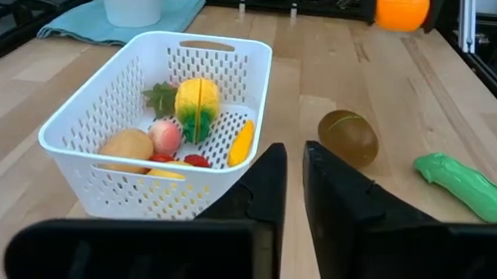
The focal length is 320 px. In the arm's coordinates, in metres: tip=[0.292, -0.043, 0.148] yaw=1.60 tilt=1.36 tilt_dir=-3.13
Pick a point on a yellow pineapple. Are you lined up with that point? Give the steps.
Yellow pineapple: at (198, 93)
Going straight down, the gripper lands: below the image
Offset right in the image ≈ -0.065 m
Offset up in the image ≈ 0.207 m
Image right, in the arm's axes = (cos(yaw), sin(yaw)) = (cos(1.60), sin(1.60)) = (-0.029, 1.000)
Image up, in the arm's axes = (-sin(yaw), cos(yaw)) = (-1.000, -0.029)
Move = offset right × image right + offset up × image up = -0.065 × (-0.029, 1.000) + 0.207 × (-1.000, -0.029) = (-0.205, -0.071) m
Target = tip + move = (0.292, -0.043) + (-0.205, -0.071) = (0.087, -0.114) m
Length of the move = √((-0.205)² + (-0.071)²) = 0.217 m
Lined up (within 0.02 m)? 0.217 ≥ 0.02, so no
